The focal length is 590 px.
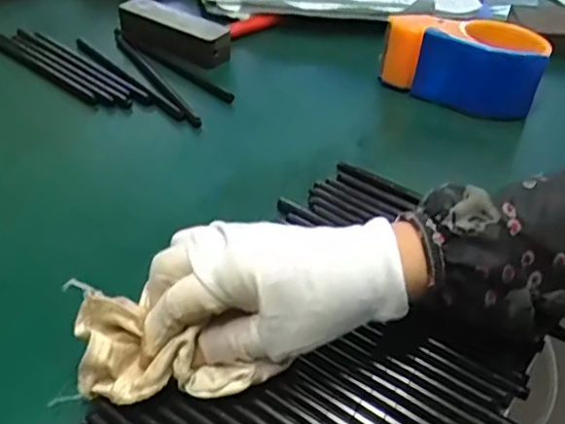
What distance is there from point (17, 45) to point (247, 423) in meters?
0.46

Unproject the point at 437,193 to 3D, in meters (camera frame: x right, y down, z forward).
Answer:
(0.076, -0.009, 0.293)

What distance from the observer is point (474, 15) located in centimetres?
65.7

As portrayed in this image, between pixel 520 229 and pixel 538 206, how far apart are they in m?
0.02

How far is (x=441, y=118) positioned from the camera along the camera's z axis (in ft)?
1.68

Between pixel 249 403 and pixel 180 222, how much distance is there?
0.746 ft

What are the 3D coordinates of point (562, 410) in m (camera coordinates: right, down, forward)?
(0.364, 0.258, 0.771)

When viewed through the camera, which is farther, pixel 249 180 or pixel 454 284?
pixel 249 180

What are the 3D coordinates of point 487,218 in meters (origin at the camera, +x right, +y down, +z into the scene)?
(0.094, 0.003, 0.273)

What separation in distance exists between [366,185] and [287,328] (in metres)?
0.18

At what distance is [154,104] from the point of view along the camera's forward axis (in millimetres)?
515

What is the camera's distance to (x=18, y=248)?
664 mm

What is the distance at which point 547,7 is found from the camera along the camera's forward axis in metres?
0.72

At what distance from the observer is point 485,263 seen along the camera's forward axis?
0.887ft

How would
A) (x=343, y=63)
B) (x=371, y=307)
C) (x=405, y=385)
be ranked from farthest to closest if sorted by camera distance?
(x=343, y=63), (x=405, y=385), (x=371, y=307)

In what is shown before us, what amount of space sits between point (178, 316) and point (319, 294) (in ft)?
0.22

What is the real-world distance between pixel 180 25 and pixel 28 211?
27.1 cm

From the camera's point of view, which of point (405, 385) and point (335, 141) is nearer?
point (405, 385)

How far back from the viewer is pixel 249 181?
0.46m

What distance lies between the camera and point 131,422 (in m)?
0.29

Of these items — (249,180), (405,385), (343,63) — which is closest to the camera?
(405,385)

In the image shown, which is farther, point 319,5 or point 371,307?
point 319,5

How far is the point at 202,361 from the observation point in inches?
11.64
